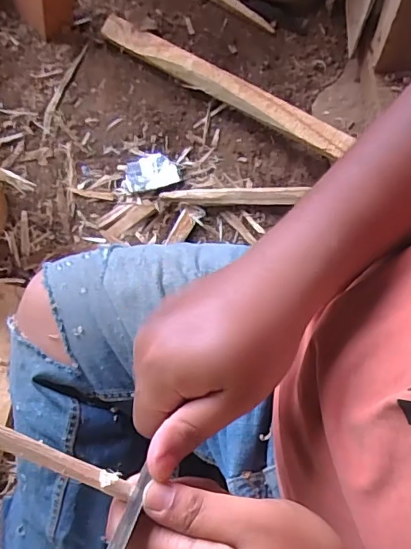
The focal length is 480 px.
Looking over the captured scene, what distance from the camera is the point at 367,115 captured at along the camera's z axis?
2.506ft

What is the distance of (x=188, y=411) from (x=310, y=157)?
0.664 metres

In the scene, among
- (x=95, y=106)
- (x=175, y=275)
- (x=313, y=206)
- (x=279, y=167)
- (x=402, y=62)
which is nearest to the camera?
(x=313, y=206)

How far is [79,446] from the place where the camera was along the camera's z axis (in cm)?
51.9

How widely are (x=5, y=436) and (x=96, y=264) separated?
32.6 cm

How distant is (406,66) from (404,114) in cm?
49.4

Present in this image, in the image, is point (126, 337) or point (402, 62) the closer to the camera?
point (126, 337)

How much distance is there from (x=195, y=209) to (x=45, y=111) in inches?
13.07

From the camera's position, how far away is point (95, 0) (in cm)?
98.8

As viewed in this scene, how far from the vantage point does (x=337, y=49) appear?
2.922 ft

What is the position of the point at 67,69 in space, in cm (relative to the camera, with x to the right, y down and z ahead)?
(-24.1, -35.8, 93.9)

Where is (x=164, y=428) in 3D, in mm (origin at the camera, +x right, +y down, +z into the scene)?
(-22, 83, 253)

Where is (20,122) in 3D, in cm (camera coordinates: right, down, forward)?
(-32.2, -26.1, 92.3)

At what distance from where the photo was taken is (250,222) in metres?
0.822

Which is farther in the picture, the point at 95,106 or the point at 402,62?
the point at 95,106

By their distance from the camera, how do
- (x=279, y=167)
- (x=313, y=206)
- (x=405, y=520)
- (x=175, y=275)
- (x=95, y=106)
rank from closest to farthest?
(x=405, y=520), (x=313, y=206), (x=175, y=275), (x=279, y=167), (x=95, y=106)

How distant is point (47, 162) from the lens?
90.5 centimetres

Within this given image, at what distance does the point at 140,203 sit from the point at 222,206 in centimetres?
13.8

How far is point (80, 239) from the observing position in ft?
2.780

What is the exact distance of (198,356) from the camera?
25.7 centimetres

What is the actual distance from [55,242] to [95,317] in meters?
0.361

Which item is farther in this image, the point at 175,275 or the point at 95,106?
the point at 95,106

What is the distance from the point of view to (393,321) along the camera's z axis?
29.4cm
